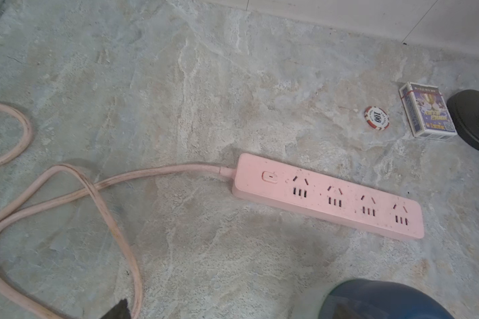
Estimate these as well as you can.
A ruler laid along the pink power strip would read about 22.3 cm.
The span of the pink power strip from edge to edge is 4.7 cm.
